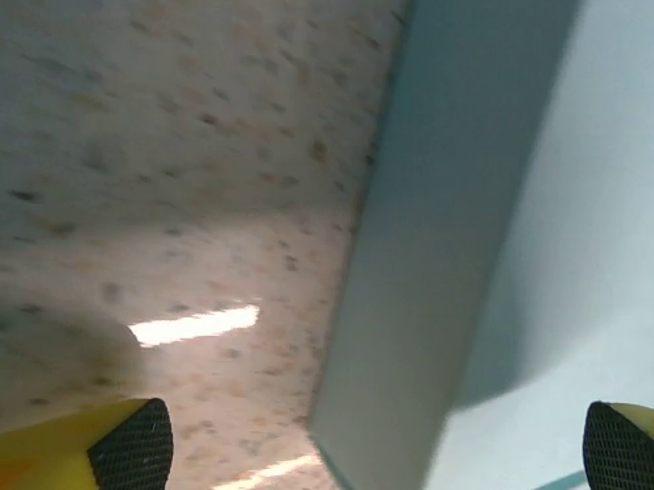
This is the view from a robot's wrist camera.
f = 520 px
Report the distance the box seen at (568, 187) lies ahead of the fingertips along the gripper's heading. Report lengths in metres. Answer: That'd be 0.016 m.
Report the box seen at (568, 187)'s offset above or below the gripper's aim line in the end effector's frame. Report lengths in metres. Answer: Move the gripper 0.041 m up.
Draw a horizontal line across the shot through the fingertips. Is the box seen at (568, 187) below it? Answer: No.
